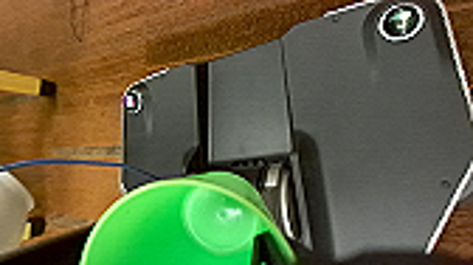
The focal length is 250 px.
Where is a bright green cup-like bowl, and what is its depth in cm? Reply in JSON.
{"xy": [190, 221], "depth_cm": 17.0}
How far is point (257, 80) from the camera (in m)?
0.463
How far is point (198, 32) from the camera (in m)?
0.842
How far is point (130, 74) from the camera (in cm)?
97.9
